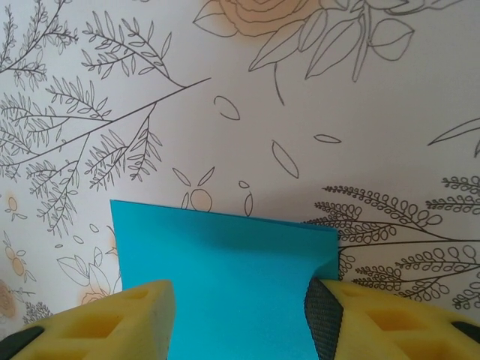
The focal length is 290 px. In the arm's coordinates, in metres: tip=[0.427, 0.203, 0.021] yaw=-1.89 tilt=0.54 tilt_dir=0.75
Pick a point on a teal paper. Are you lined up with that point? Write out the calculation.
Teal paper: at (241, 271)
Spot straight below the gripper: (256, 279)
Error right in the picture ≈ -0.007 m
Error up in the picture ≈ 0.002 m
Picture right, in the arm's axes = (cos(yaw), sin(yaw)) = (cos(-1.89), sin(-1.89)) = (-0.314, -0.949)
Picture up, in the arm's axes = (-sin(yaw), cos(yaw)) = (0.949, -0.314)
Move = error right · picture right + error up · picture up = -0.007 · (-0.314, -0.949) + 0.002 · (0.949, -0.314) = (0.004, 0.006) m
Goal = tip + move = (0.427, 0.203) + (0.004, 0.006) = (0.431, 0.209) m
Distance to move = √(0.004² + 0.006²) = 0.007 m
Lined up (within 0.02 m)? 0.007 < 0.02, so yes
